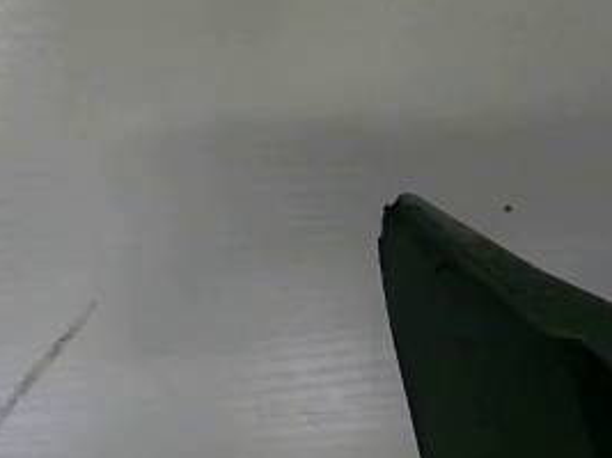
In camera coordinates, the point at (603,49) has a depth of 10.7 inches.
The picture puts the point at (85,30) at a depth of 9.9 inches.
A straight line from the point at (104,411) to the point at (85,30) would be 4.5 inches long.
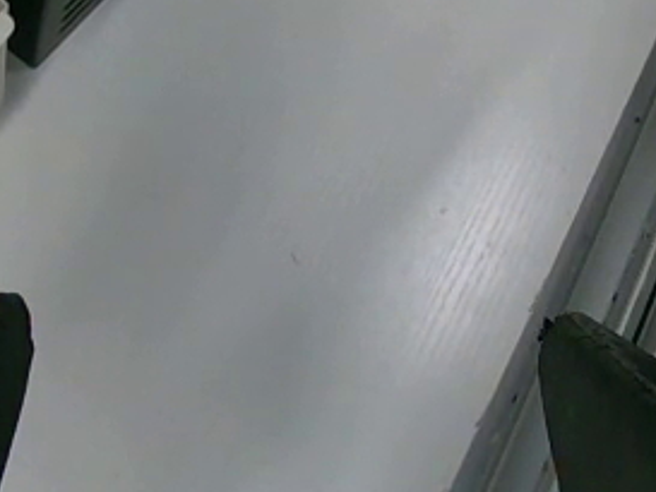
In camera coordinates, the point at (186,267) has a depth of 15.2 inches.
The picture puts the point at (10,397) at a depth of 5.7 inches.
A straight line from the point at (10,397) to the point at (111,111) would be 10.1 inches long.
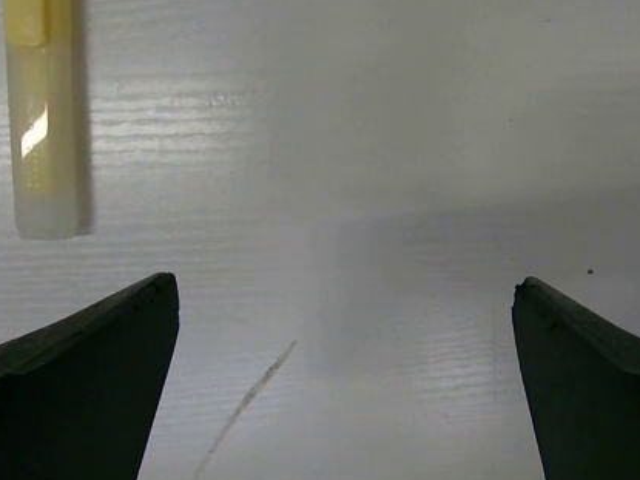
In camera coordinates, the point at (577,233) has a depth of 9.4 inches.
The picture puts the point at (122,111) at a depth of 9.6 inches.
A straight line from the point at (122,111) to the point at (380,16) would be 4.3 inches long.
